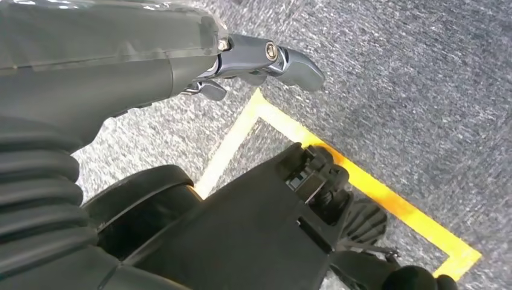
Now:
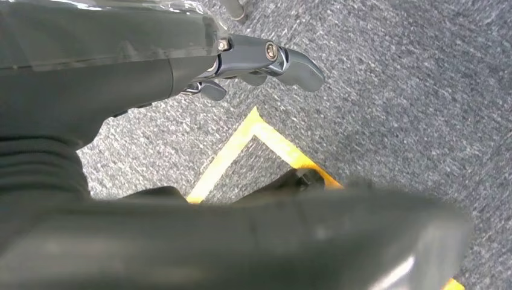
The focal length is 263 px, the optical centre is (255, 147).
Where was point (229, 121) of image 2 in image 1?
[233, 105]
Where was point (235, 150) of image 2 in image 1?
[241, 134]
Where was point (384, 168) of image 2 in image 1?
[394, 141]
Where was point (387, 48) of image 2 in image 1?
[390, 15]
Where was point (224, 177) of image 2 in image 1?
[232, 162]
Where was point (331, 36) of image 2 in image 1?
[331, 8]
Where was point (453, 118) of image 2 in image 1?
[464, 83]
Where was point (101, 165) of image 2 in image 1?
[111, 158]
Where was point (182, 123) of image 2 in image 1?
[187, 111]
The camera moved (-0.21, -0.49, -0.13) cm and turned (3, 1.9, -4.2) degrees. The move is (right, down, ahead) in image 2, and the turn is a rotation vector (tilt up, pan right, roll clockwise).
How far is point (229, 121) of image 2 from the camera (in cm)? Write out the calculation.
Same point in image 1: (233, 105)
Lens distortion: small
Without the rotation = (233, 105) rotated by (-3, -1.9, 4.2) degrees = (227, 117)
Shift in y = 117 - 121 = -4 px, too small to triangulate
Depth ~ 30.8 cm
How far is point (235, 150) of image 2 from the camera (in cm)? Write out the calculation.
Same point in image 1: (241, 134)
Lens distortion: small
Without the rotation = (241, 134) rotated by (-3, -1.9, 4.2) degrees = (233, 146)
Shift in y = 146 - 150 = -4 px, too small to triangulate
Depth ~ 30.6 cm
